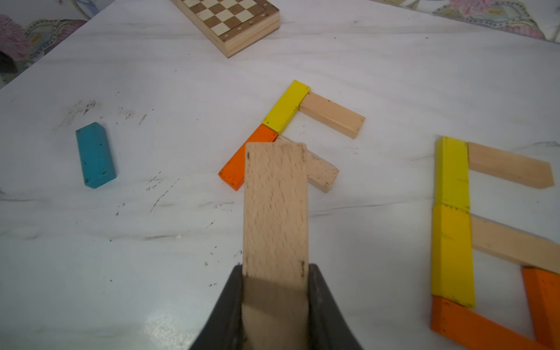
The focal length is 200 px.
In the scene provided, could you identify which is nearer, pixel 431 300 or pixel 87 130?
pixel 431 300

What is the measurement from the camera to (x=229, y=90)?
0.322 meters

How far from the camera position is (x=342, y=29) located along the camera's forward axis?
1.252 ft

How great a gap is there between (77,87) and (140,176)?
221 mm

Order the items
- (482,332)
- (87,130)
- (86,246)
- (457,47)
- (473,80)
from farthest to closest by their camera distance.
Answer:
(457,47) > (473,80) > (87,130) > (86,246) > (482,332)

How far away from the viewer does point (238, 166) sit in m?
0.249

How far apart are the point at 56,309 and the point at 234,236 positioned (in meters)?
0.191

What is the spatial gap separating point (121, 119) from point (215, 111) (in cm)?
14.6

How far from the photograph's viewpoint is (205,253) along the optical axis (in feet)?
0.726

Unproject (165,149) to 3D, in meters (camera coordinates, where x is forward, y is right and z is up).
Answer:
(0.278, -0.154, 0.024)

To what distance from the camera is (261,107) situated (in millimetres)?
307

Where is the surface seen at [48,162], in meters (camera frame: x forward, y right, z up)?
(0.274, -0.316, 0.006)

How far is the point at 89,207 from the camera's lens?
24.6cm

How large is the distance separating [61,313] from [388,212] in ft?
1.210

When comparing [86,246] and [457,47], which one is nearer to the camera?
[86,246]

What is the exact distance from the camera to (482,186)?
0.247m

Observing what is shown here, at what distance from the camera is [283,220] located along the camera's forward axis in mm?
83

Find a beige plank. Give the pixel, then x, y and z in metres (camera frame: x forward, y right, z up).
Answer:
(274, 206), at (0.084, 0.001, -0.015)
